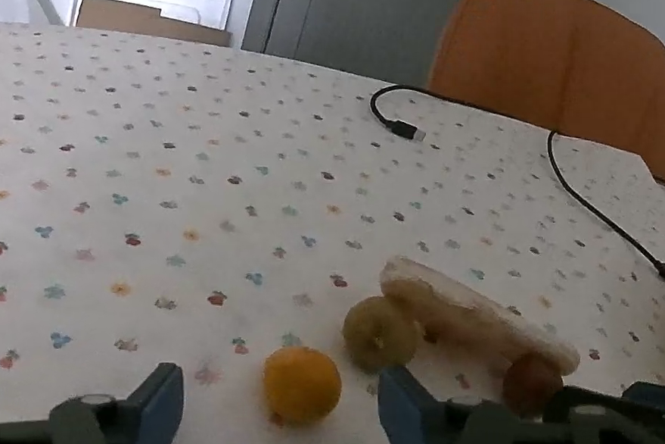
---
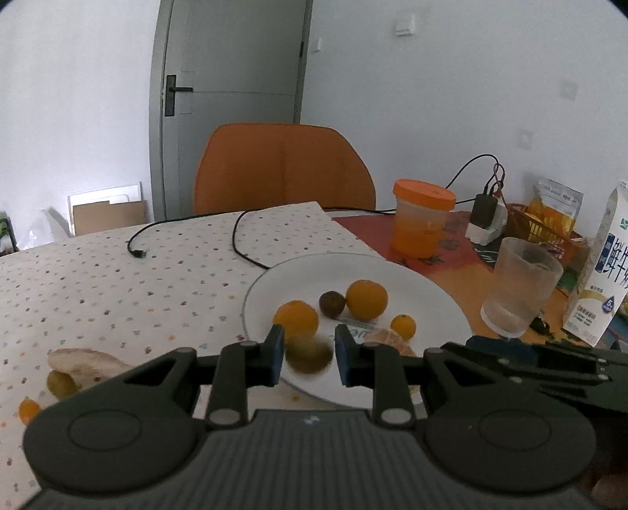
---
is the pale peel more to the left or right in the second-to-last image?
right

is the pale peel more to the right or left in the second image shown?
left

